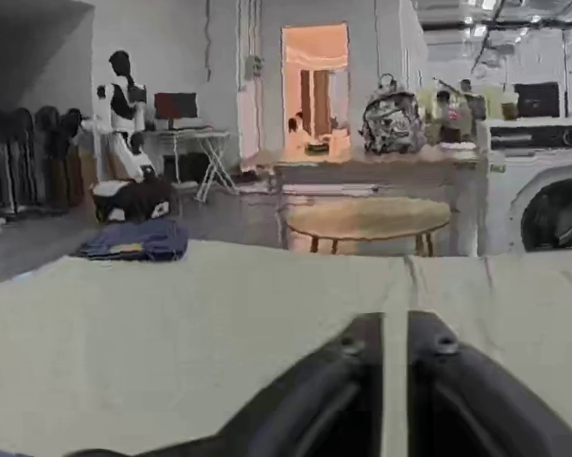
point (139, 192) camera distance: 3.62m
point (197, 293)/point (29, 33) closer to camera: point (197, 293)
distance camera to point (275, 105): 6.64m
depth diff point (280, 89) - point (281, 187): 4.75m
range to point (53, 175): 4.41m
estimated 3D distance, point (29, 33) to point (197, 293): 5.96m
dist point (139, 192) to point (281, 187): 2.23m
